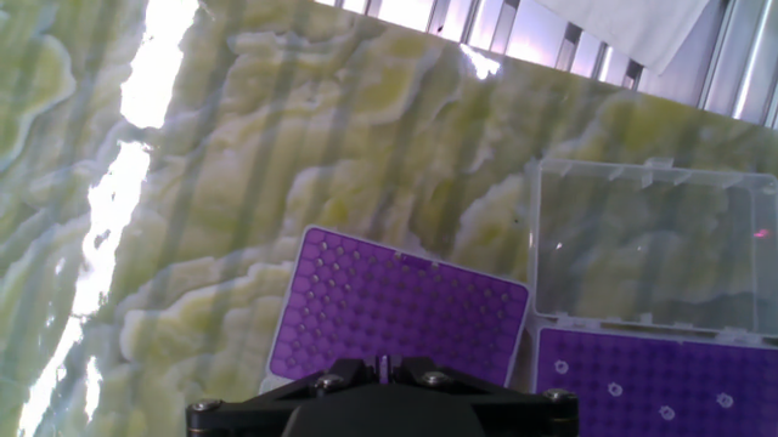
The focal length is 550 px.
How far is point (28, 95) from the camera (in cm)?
34.6
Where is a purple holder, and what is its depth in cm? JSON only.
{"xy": [382, 302], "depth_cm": 28.7}
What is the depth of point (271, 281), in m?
0.335
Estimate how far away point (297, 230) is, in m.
0.334
